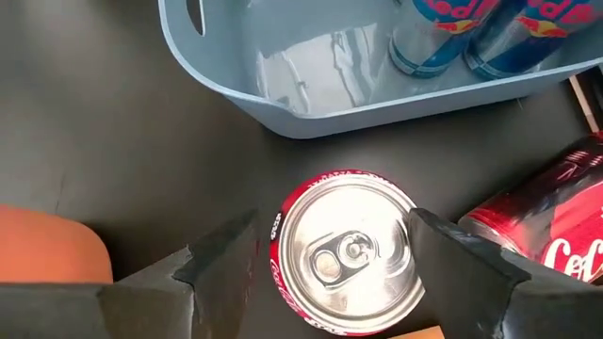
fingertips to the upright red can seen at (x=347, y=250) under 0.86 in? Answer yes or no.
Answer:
Yes
